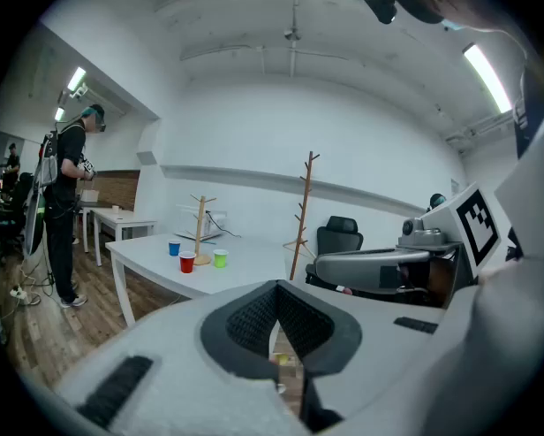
From where this photo was taken, how far away is the spot at pixel (255, 200)?
Answer: around 1.52 m
How far does the spot at pixel (351, 120) sit from the spot at pixel (231, 177)?
Answer: around 1.68 m
what depth is the spot at pixel (388, 141) at
Answer: around 1.27 m
The spot at pixel (363, 141) is how far from the camera?
Answer: around 1.30 m
The spot at pixel (231, 177) and the spot at pixel (351, 179): which of them is farther from the lens?
Answer: the spot at pixel (231, 177)
